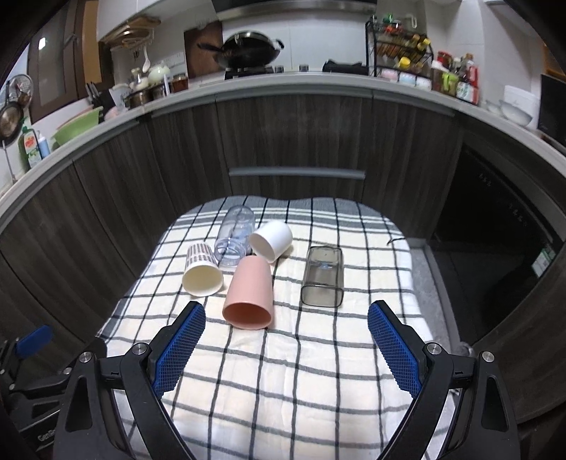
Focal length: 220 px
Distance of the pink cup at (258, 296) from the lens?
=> Its depth is about 29 centimeters.
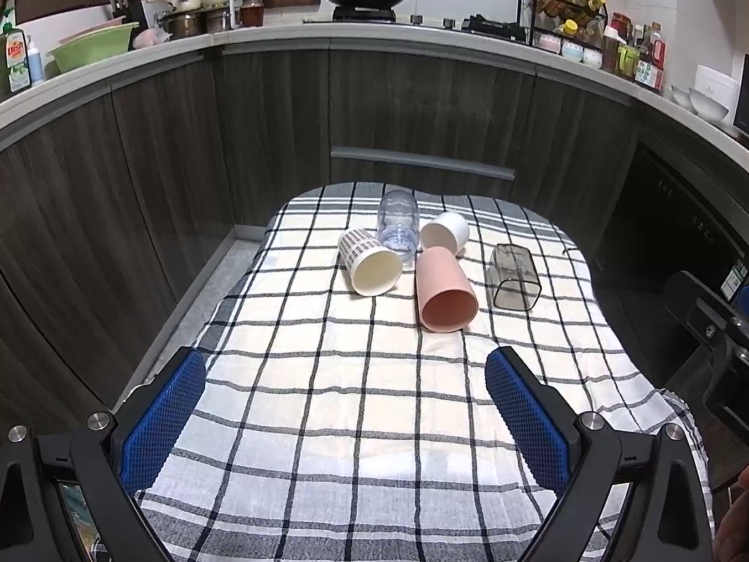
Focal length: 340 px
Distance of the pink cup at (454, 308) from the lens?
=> Its depth is about 42 centimeters.
